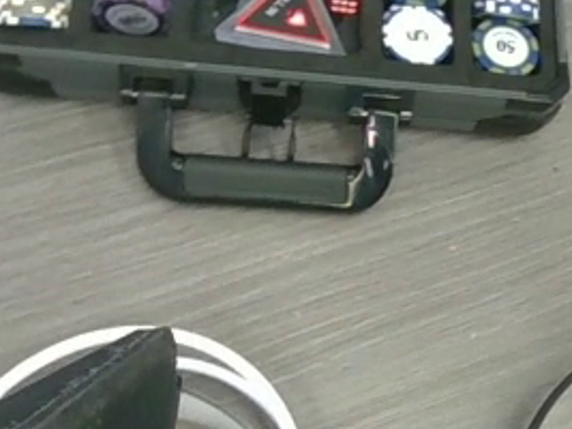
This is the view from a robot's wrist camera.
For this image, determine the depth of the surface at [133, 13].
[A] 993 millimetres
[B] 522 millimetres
[B]
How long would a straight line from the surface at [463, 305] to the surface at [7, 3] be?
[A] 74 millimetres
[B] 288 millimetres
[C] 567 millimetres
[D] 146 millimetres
[B]
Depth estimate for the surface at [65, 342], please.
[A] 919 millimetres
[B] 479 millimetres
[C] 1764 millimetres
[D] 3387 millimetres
[B]
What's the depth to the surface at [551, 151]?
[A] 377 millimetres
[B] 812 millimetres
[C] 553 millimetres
[C]
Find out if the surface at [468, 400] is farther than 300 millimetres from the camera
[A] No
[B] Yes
[B]
